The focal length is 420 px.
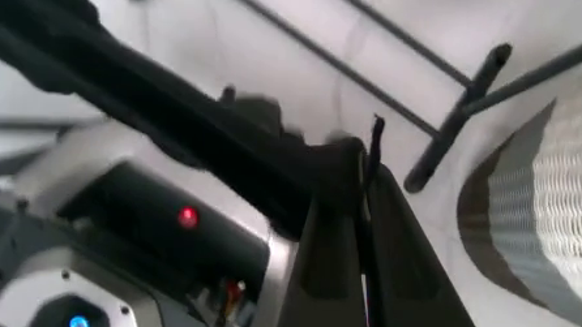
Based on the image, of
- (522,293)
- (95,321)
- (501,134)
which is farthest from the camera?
(501,134)

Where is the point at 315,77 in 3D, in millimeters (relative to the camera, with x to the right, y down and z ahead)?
(53, -183, 904)

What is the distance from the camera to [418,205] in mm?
893

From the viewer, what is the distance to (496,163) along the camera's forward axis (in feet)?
2.482

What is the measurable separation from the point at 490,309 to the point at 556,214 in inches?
16.85

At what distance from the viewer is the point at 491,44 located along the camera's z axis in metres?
0.936

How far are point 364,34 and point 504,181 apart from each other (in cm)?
43.6

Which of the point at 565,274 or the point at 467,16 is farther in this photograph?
the point at 467,16

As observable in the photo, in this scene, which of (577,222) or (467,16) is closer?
(577,222)

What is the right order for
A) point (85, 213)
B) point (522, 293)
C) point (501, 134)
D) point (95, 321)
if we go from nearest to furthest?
point (95, 321)
point (85, 213)
point (522, 293)
point (501, 134)

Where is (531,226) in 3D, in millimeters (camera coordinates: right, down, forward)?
(357, 93, 599)

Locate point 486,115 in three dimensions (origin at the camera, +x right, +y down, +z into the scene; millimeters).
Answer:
(433, -107, 914)

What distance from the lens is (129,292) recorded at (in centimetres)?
38.5

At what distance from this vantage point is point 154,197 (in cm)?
61.6

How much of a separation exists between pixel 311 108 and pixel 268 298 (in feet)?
1.411

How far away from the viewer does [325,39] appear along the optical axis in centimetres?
91.3

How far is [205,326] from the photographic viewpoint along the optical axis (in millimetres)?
393

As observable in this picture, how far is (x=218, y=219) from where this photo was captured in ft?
2.033

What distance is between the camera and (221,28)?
897 millimetres

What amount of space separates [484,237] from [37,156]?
76.4 cm

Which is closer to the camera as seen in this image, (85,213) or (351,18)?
(85,213)

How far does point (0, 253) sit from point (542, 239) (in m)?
0.653

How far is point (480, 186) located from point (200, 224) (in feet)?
1.726
